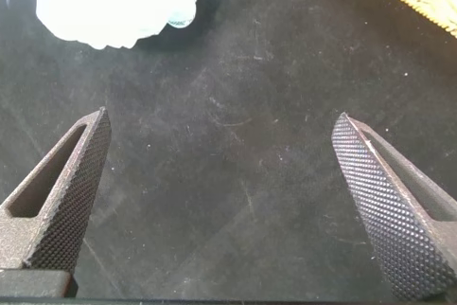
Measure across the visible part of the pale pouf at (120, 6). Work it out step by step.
Actual span ~ 12.5 cm
Edges: (36, 6), (196, 6)
Apparent span = 196 - 36 = 160 px
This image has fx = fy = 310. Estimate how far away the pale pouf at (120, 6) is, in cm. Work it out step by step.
Depth = focal length * actual span / apparent span = 310 * 12.5 / 160 = 24.2 cm
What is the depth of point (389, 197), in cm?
9.4
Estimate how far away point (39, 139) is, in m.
0.328
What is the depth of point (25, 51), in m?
0.337
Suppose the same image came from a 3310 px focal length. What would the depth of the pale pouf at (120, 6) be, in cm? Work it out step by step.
Depth = focal length * actual span / apparent span = 3310 * 12.5 / 160 = 258.6 cm
